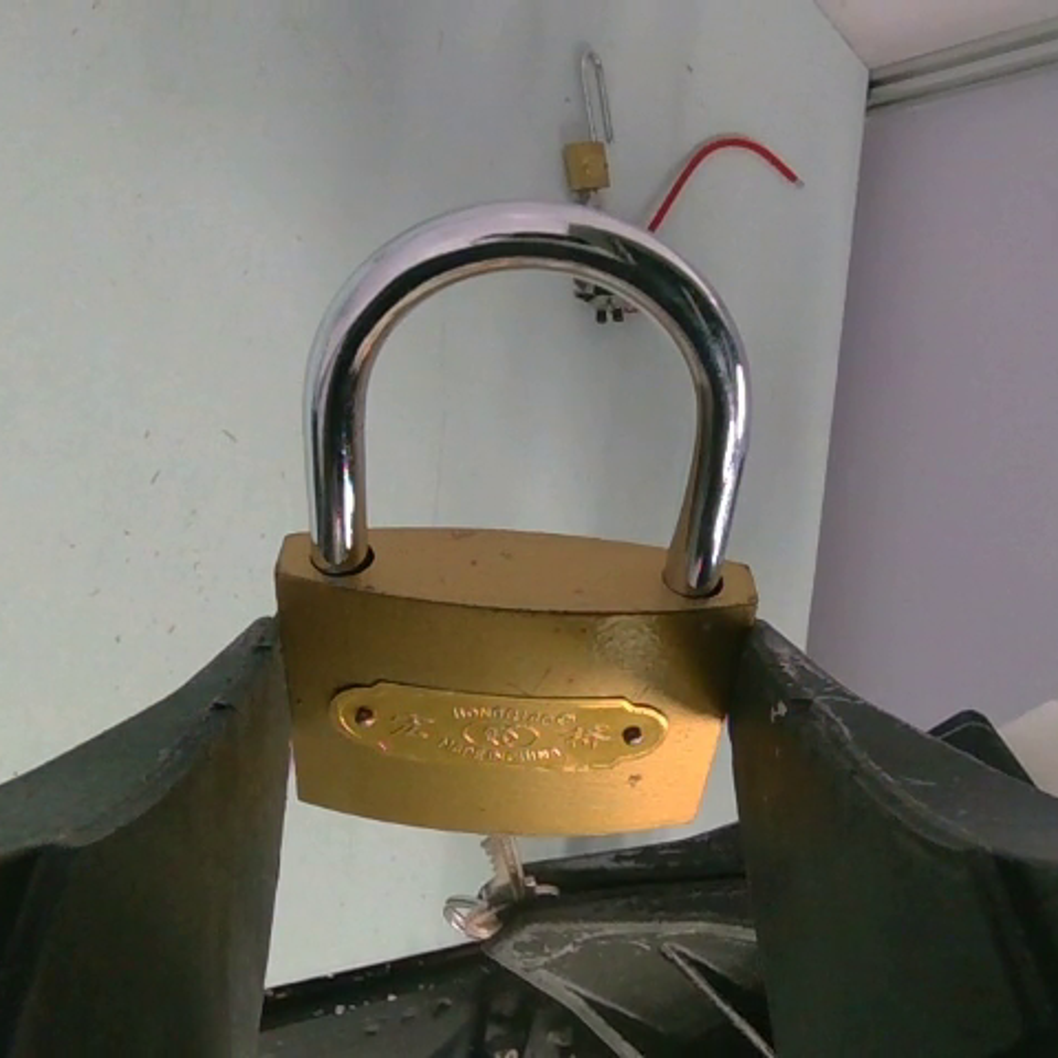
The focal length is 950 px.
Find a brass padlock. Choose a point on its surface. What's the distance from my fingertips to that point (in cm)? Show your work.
Where the fingertips would meet: at (528, 651), depth ≈ 14.9 cm
Brass padlock: at (508, 660), depth ≈ 13.1 cm
Forward = object depth - fingertip depth = 13.1 - 14.9 = -1.8 cm
Right of the fingertips ≈ -0.3 cm
Down from the fingertips ≈ -0.1 cm
Total distance = √(forward² + right² + down²) = √((-1.8)² + (-0.3)² + (-0.1)²) = 1.8 cm
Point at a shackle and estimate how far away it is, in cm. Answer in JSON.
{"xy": [508, 236], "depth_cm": 10.5}
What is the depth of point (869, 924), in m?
0.084
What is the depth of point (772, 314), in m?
0.734
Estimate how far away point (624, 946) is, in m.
0.184
